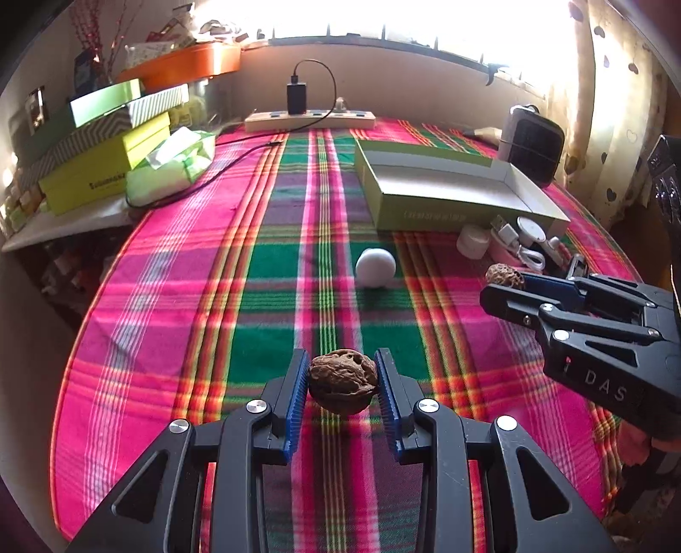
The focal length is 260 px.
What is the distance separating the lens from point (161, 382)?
121 mm

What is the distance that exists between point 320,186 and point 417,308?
172 millimetres

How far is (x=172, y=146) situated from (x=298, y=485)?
35.7 centimetres

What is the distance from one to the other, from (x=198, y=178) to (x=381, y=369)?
0.32 metres

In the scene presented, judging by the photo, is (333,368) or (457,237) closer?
(333,368)

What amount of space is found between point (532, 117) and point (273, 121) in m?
0.46

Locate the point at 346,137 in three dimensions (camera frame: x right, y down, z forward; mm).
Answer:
(10, -254, 385)

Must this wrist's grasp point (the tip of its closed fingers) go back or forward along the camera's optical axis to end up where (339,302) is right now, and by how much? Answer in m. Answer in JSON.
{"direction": "forward", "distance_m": 0.036}

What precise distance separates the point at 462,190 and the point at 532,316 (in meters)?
0.23

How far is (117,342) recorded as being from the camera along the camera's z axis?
0.13 meters

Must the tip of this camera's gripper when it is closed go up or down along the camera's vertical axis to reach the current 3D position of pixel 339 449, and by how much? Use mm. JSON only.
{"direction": "down", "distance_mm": 42}

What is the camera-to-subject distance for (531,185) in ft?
0.87

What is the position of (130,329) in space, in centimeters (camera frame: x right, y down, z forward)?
(-14.8, 2.8, 14.0)

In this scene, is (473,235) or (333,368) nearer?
(333,368)

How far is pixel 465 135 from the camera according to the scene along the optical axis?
1.684 ft

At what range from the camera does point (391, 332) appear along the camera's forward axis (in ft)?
0.50

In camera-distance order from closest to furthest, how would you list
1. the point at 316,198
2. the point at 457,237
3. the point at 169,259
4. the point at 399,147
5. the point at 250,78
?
1. the point at 169,259
2. the point at 457,237
3. the point at 316,198
4. the point at 399,147
5. the point at 250,78

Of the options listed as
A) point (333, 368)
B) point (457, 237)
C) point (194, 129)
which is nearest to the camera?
point (333, 368)

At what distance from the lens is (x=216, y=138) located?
418 mm

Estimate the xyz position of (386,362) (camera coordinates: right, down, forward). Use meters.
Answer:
(0.019, 0.030, 0.103)

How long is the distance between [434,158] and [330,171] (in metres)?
0.14

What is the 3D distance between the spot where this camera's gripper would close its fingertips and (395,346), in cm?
3.7

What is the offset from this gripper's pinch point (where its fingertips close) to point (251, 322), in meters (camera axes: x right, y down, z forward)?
(-0.054, -0.015, 0.023)

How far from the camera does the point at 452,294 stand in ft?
0.57

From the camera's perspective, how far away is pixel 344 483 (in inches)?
3.85

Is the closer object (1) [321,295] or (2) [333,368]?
(2) [333,368]

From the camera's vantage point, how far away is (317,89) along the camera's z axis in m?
0.52
